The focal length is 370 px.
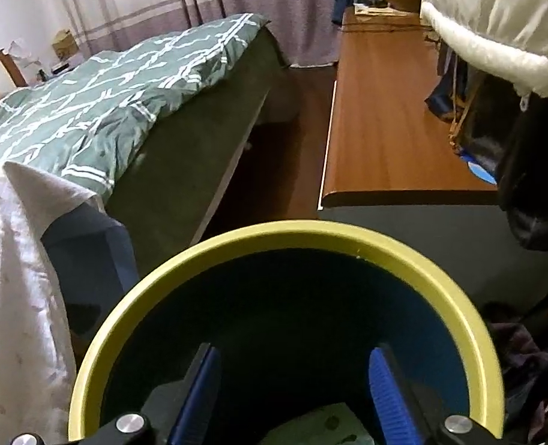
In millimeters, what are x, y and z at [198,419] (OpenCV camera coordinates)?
(-19, 48, 81)

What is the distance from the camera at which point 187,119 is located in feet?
3.401

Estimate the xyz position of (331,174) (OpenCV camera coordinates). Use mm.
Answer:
(80, -69, 514)

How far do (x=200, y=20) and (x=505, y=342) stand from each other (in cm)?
286.0

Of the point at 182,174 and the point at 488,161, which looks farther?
the point at 182,174

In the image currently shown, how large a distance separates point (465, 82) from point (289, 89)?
6.653 feet

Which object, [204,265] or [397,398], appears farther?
[204,265]

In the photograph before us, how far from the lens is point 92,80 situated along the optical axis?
1554mm

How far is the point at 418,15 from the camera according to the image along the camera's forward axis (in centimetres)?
125.6

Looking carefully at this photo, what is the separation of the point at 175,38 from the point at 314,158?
3.251 ft

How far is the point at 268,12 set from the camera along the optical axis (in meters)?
2.410

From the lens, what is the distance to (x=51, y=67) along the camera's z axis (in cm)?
276.1

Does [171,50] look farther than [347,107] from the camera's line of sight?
Yes

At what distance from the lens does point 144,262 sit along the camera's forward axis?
78.4cm

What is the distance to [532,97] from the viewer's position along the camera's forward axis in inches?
7.42

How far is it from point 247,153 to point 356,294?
1.690m

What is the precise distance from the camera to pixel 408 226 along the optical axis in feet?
1.559

